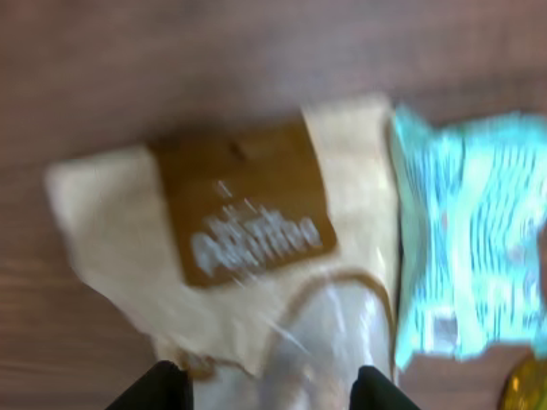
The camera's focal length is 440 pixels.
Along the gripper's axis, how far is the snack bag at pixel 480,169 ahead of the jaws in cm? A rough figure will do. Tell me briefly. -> 10 cm.
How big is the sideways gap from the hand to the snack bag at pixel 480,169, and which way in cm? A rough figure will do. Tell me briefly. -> 9 cm right.
